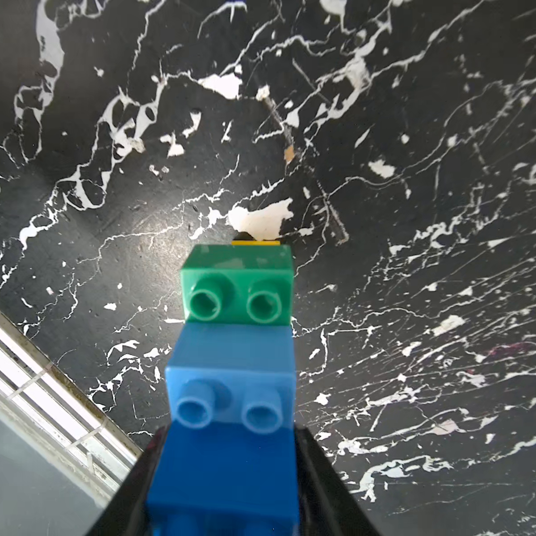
(1) What's the distance from the claw tips to the dark blue brick @ 225,468 (cm)? Leave out the unit.
Solution: 2.8
